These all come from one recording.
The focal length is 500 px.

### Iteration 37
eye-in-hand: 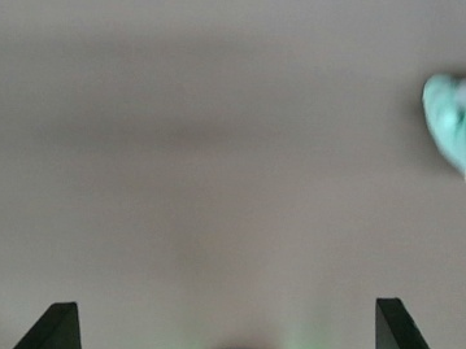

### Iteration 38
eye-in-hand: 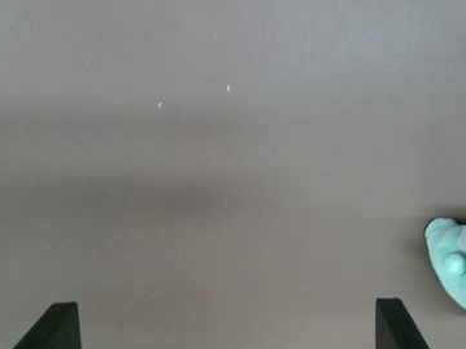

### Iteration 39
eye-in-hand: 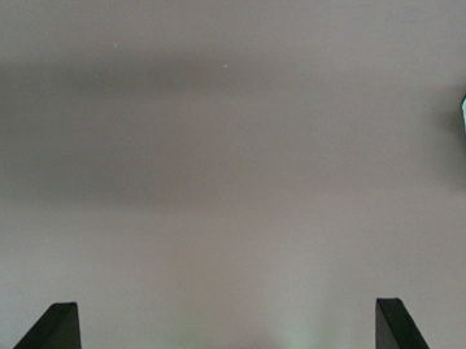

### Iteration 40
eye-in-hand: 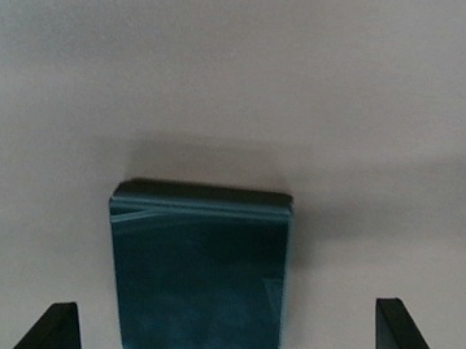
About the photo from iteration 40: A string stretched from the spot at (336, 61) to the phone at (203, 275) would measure 99 mm.
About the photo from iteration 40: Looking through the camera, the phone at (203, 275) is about 205 mm away.
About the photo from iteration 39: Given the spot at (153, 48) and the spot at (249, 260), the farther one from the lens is the spot at (249, 260).
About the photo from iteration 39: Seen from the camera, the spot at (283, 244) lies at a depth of 603 mm.
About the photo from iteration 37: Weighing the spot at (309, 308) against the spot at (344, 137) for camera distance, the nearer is the spot at (344, 137).
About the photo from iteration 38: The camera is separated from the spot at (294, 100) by 583 mm.
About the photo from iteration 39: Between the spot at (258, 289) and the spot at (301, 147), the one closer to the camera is the spot at (301, 147).
